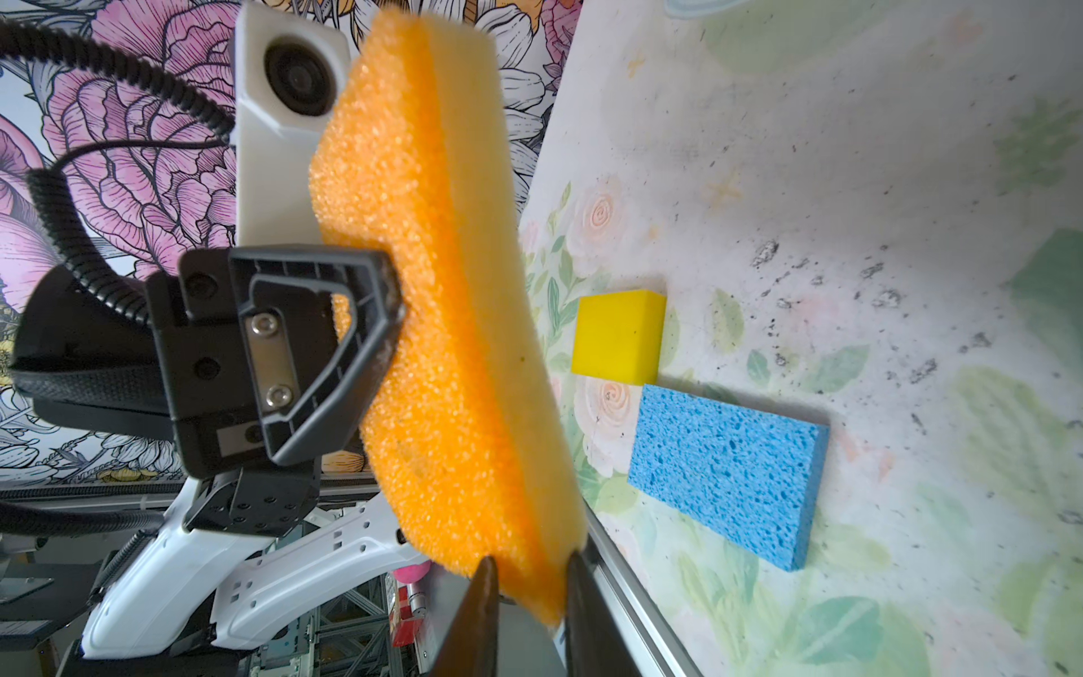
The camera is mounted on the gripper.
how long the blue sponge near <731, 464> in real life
Approx. 12.0 centimeters
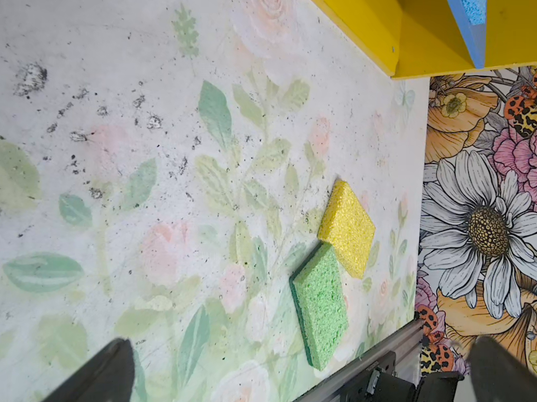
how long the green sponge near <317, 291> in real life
Approx. 11.9 centimeters
